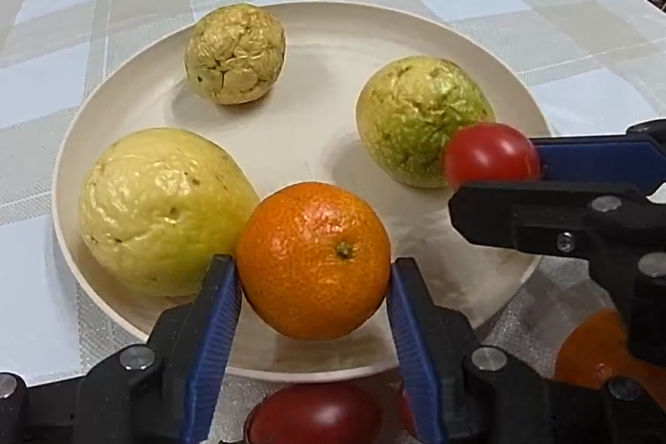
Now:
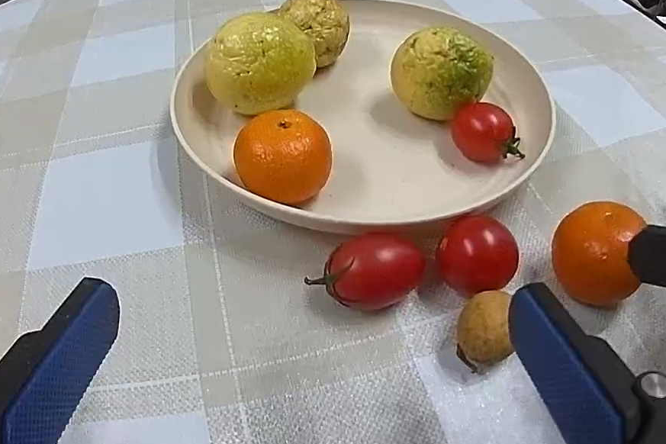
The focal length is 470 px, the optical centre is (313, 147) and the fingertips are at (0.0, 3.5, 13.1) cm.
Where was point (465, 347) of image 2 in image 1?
out of view
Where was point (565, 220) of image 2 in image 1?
[569, 340]
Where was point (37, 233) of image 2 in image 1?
out of view
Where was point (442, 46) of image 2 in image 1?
[421, 93]
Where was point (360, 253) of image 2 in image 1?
[292, 416]
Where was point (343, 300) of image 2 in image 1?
out of view
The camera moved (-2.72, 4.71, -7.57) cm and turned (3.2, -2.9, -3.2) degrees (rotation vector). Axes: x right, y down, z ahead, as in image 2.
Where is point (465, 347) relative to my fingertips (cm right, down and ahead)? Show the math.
Match in image 1: out of view, so can't triangulate
Depth by eye ≈ 18.0 cm
Right of the camera ≈ 6.5 cm
Down from the camera ≈ 8.6 cm
Offset = (right, down, depth) − fingertips = (6.5, 8.6, 18.0) − (0.0, 3.5, 13.1) = (6.5, 5.1, 4.9) cm
Would the fingertips close on that exact spot? no
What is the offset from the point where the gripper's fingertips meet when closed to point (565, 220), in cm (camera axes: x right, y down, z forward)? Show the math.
Match in image 1: (569, 340)
Lens distortion: too large to triangulate
Depth by eye ≈ 20.9 cm
Right of the camera ≈ 12.7 cm
Down from the camera ≈ 3.6 cm
Offset = (right, down, depth) − fingertips = (12.7, 3.6, 20.9) − (0.0, 3.5, 13.1) = (12.7, 0.1, 7.8) cm
Would the fingertips close on that exact spot? no
